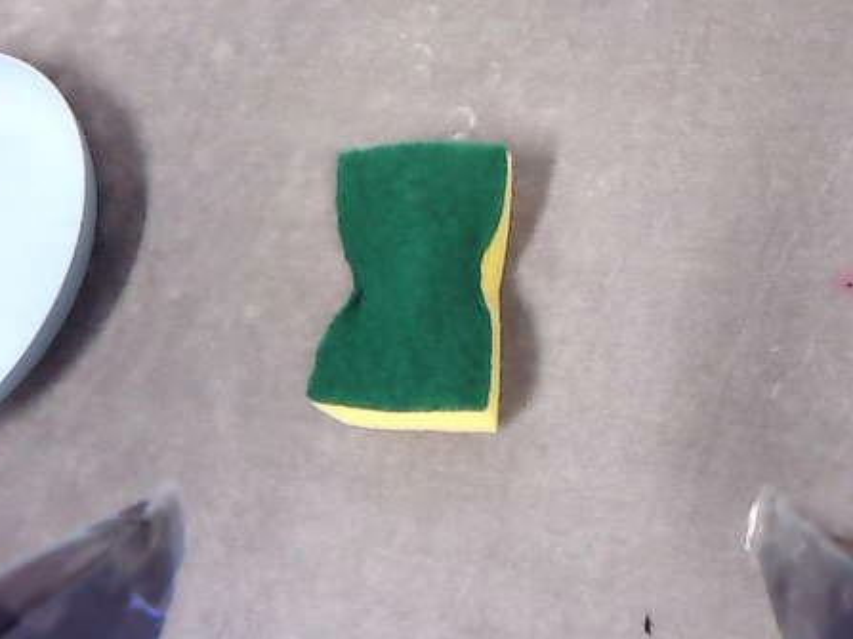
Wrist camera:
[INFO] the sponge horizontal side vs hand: Left.
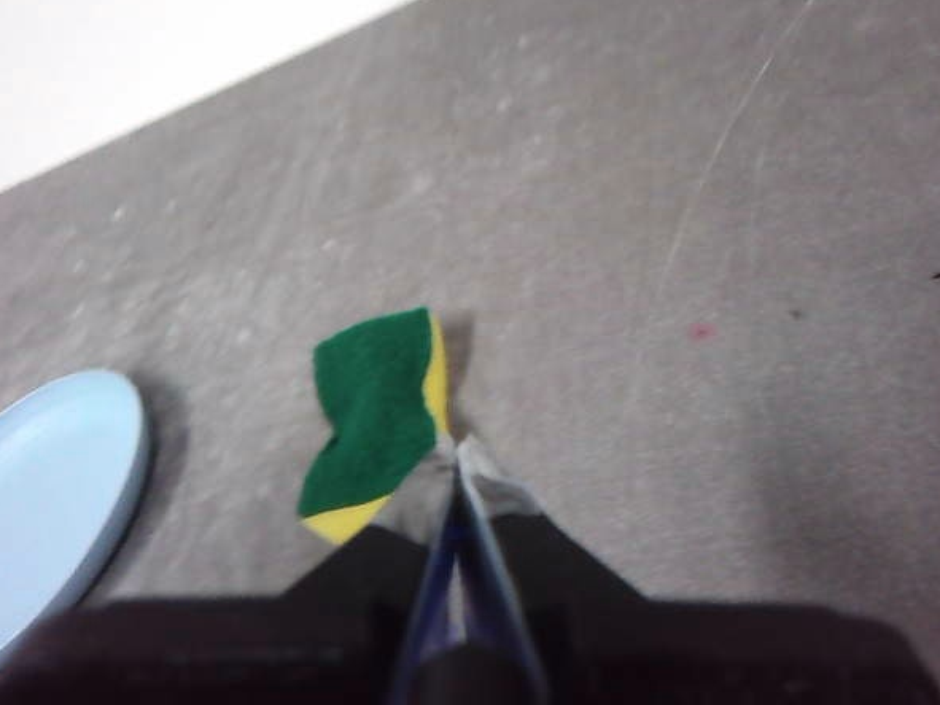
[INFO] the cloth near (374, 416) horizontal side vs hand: Left.
